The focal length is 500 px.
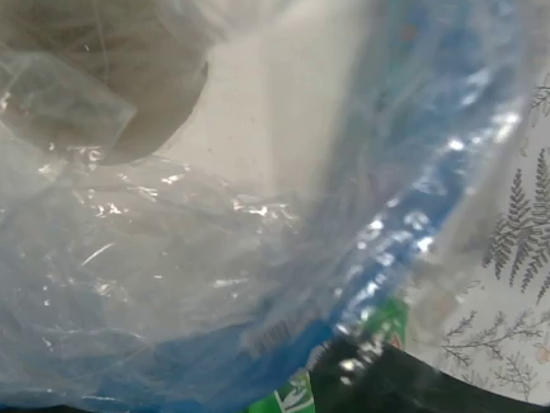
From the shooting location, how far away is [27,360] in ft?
0.210

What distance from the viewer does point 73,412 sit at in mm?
69

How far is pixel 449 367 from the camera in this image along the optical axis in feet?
0.943

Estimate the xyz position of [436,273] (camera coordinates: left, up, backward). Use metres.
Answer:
(-0.083, -0.035, -0.264)

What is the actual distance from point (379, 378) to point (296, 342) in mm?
21

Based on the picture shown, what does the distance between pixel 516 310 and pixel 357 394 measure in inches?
9.86

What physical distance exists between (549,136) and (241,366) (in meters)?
0.259

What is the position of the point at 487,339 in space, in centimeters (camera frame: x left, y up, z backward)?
(-12.4, -7.8, -29.6)

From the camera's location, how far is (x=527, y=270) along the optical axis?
29.5cm

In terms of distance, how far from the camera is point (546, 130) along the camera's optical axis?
0.273 meters

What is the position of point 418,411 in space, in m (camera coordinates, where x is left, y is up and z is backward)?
(-0.018, -0.026, -0.064)

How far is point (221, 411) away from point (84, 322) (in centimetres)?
2.4

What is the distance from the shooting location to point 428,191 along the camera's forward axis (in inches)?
2.91

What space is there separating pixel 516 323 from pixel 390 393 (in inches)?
10.40

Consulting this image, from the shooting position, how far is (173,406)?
0.229 feet

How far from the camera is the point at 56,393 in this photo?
0.218ft

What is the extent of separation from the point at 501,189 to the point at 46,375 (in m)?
0.254

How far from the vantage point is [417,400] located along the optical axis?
0.069 meters
